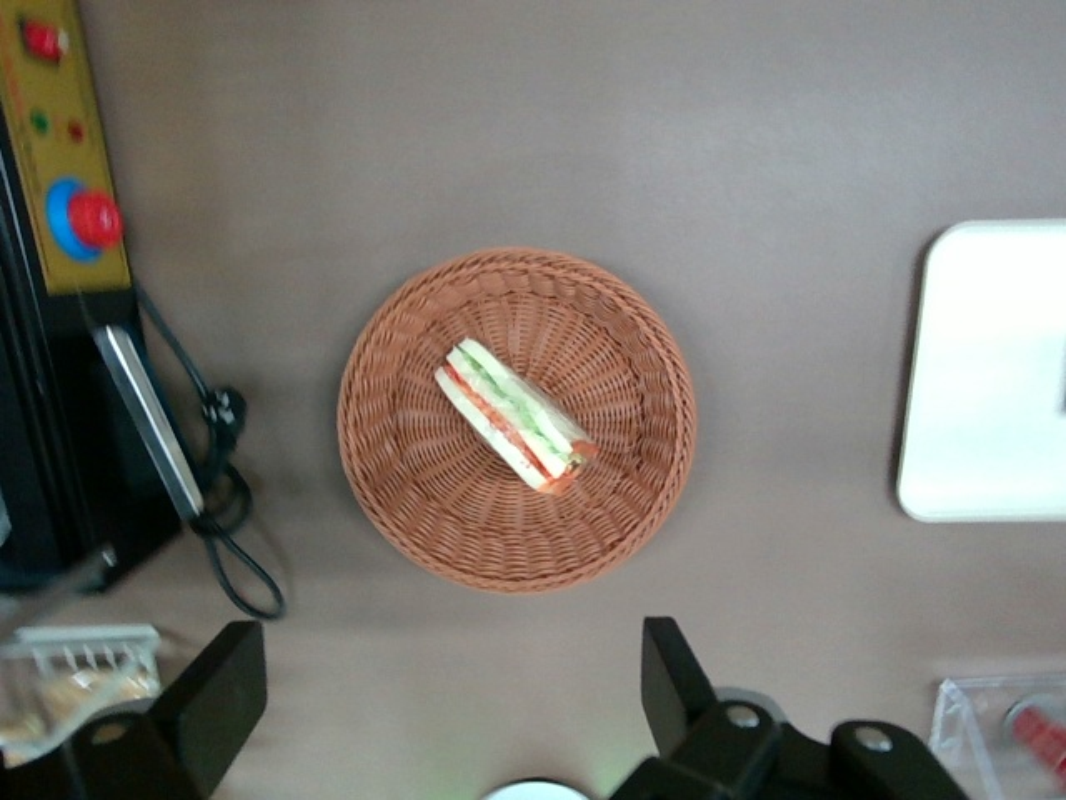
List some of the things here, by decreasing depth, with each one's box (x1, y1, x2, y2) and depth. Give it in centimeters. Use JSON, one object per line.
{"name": "clear plastic container", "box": [929, 675, 1066, 800], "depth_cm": 66.7}
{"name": "clear plastic container", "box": [0, 625, 160, 765], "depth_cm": 64.2}
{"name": "brown wicker basket", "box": [338, 248, 696, 593], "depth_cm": 58.9}
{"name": "sandwich", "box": [435, 338, 598, 493], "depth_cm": 48.4}
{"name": "red cylindrical object", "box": [67, 190, 123, 248], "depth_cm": 47.8}
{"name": "red cylindrical object", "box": [22, 20, 68, 63], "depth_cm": 45.5}

